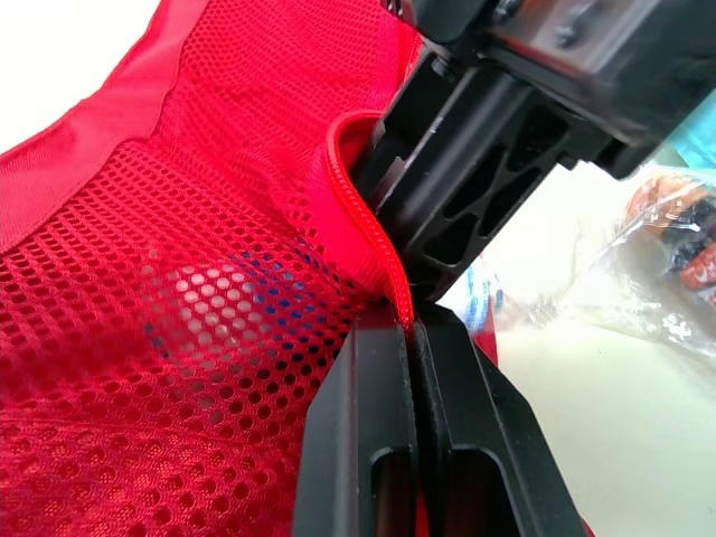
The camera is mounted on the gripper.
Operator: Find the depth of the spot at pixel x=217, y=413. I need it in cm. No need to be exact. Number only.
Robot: 9
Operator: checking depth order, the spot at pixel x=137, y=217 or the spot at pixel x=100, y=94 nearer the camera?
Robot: spot at pixel x=137, y=217
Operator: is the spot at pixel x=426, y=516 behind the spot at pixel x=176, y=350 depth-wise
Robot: no
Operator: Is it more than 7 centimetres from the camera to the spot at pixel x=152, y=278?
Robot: yes
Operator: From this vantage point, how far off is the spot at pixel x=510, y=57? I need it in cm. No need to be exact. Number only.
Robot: 7
